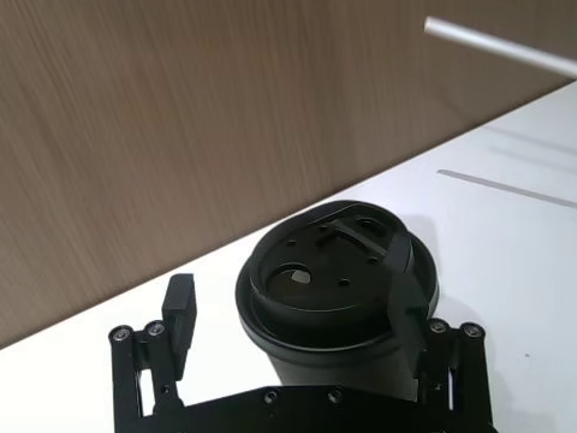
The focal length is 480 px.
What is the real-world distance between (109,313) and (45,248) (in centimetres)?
7.6

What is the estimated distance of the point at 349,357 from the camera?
172 mm

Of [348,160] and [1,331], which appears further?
[348,160]

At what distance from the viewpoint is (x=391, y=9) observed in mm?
378

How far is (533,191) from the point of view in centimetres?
40.1

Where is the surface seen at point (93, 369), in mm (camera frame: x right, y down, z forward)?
(-142, 111, 344)

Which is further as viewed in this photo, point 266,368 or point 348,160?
point 348,160

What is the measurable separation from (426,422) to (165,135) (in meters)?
0.289

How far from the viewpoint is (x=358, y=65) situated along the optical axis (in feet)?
1.276

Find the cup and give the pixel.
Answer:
[329, 285]

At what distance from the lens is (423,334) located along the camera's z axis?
14.1 cm

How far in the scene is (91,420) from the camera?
309 millimetres

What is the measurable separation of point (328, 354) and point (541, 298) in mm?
206

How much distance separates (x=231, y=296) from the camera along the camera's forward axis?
0.373 metres

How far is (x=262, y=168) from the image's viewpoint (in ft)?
1.291

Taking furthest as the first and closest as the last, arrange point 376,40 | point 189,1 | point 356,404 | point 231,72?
point 376,40, point 231,72, point 189,1, point 356,404

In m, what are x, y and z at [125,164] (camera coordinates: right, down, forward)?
(-0.119, -0.038, 0.341)

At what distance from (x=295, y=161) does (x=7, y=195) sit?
0.218 metres
